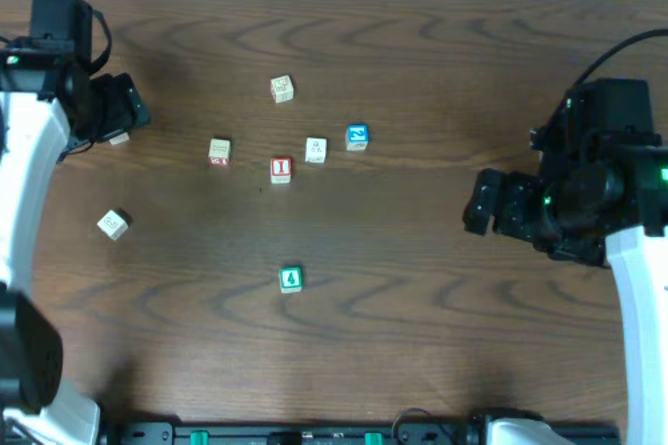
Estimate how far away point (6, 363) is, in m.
0.440
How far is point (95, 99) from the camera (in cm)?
66.2
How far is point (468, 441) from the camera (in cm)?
70.1
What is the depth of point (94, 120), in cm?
67.1
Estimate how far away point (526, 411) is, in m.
0.713
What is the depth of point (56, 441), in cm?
61.3
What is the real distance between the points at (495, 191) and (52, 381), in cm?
45.5
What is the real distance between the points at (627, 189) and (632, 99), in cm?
10.6
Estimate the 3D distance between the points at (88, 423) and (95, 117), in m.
0.334
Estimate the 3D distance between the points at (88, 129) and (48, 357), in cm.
28.5
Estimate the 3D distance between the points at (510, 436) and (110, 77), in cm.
59.4
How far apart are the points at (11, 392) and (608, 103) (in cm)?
52.1
